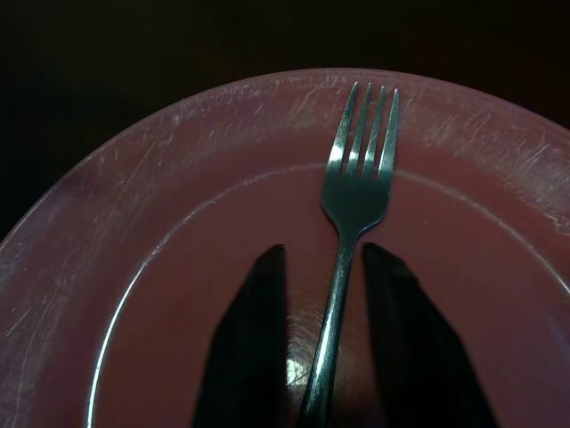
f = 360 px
### Would you say the spot at pixel (111, 304) or the spot at pixel (258, 292) is farther from the camera? Answer in JSON.
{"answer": "spot at pixel (111, 304)"}

### Find how much deeper the fork at (356, 177) is than the spot at pixel (487, 351) in this image. (in centimeters) Roughly is fine. Answer in JSON.
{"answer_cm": 2}

### Please tell me the depth of the spot at pixel (468, 258) as seen from the camera. (in centimeters) Roughly is fine. Answer in JSON.
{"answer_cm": 11}

